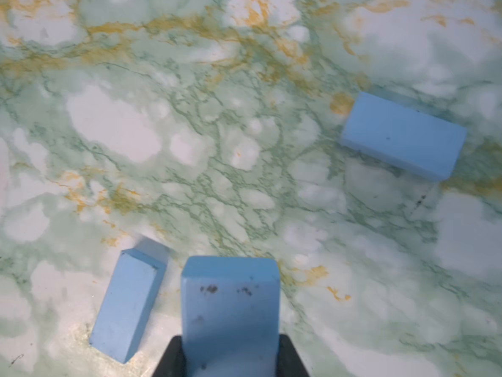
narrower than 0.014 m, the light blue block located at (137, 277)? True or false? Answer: false
